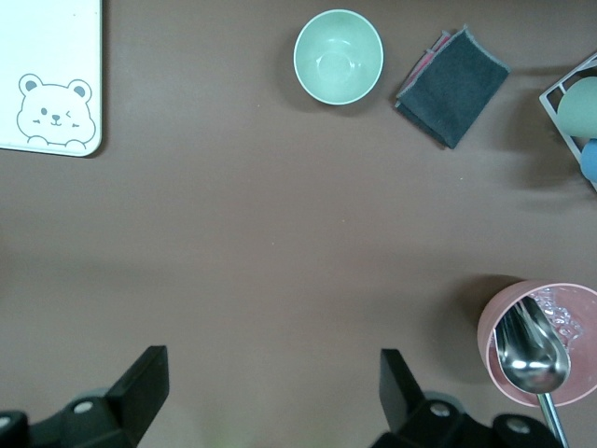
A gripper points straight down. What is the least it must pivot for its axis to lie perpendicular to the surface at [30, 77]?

1°

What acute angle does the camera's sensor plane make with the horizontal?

10°

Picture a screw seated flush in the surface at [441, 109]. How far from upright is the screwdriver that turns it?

5°

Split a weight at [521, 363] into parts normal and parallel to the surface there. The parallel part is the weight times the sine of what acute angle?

29°

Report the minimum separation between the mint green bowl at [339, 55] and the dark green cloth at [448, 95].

0.042m

